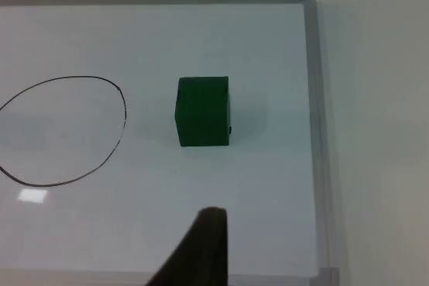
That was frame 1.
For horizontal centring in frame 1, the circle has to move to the right.
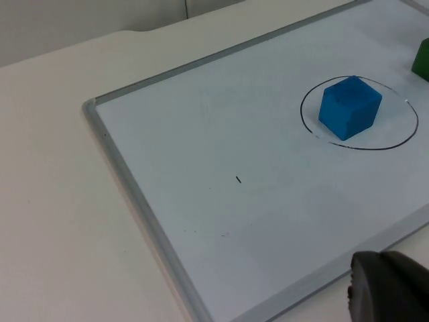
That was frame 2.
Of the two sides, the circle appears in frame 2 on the right.
